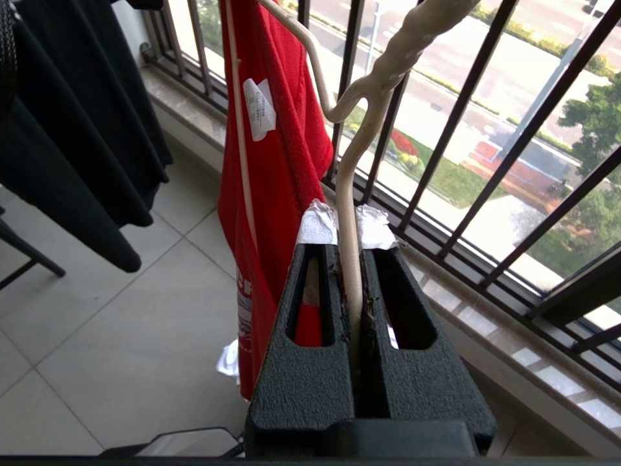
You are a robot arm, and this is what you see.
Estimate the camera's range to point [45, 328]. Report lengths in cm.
about 123.8 cm

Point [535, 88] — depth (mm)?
about 693 mm

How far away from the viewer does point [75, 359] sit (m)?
about 1.195 m

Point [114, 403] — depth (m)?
about 1.138 m

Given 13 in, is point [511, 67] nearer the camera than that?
no

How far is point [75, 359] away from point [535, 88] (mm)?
about 1311 mm

